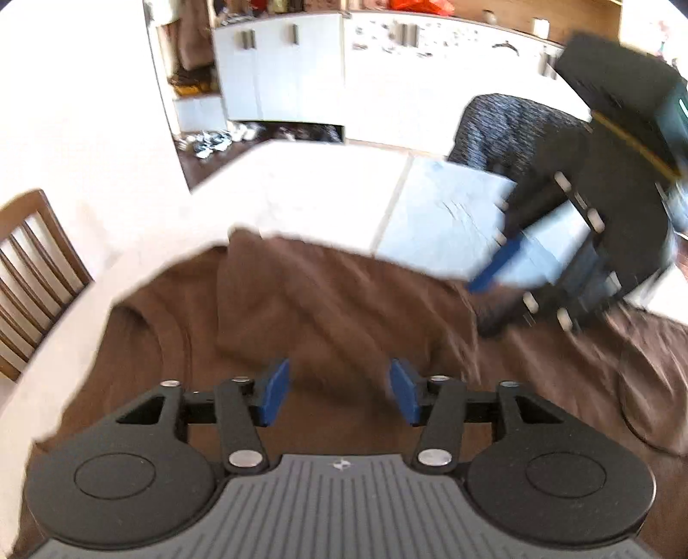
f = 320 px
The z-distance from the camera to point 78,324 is 22.3 cm.
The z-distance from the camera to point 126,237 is 91.0 cm.
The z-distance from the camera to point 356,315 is 22.8 cm.
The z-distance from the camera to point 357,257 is 26.2 cm.
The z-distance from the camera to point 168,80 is 199.7 cm.
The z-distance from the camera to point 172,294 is 24.0 cm.
